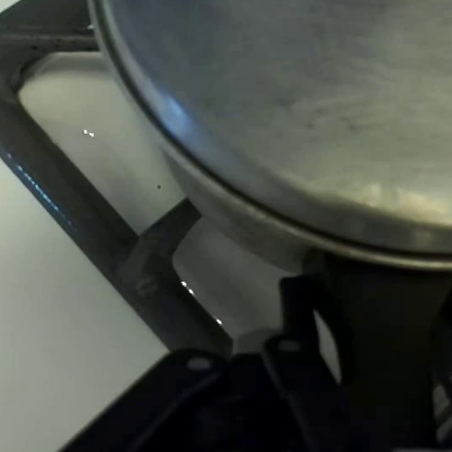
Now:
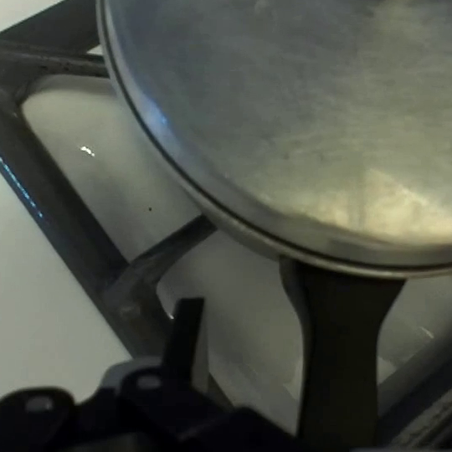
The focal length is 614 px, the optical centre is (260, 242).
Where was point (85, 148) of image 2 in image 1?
[87, 131]
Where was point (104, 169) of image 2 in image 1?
[109, 150]
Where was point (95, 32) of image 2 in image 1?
[85, 9]
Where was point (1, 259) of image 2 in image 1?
[14, 249]
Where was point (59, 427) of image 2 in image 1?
on the gripper
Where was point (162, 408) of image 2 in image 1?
on the gripper
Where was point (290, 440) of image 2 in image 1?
on the gripper
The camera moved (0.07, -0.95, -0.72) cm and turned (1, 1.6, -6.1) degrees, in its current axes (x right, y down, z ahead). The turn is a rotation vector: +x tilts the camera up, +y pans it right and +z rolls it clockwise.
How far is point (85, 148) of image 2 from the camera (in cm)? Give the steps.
Match in image 1: (87, 131)
Lens distortion: small
Without the rotation = (87, 131) rotated by (-1, -1.6, 6.1) degrees = (81, 122)
Disparity in y = 122 − 148 = -26 px
Pixels from centre = 122 − 242 = -120 px
Depth = (focal length × move down − pixels from centre × move ahead) / disparity = (614 × (-0.95) − (-120) × (-0.72)) / (-26) = (-583.3 − 86.4) / (-26) = -669.7 / (-26) = 25.8 cm
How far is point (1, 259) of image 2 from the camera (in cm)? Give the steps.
Match in image 1: (14, 249)
Lens distortion: small
Without the rotation = (14, 249) rotated by (-1, -1.6, 6.1) degrees = (-6, 232)
Disparity in y = 232 − 259 = -27 px
Pixels from centre = 232 − 242 = -10 px
Depth = (focal length × move down − pixels from centre × move ahead) / disparity = (614 × (-0.95) − (-10) × (-0.72)) / (-27) = (-583.3 − 7.2) / (-27) = -590.5 / (-27) = 21.9 cm
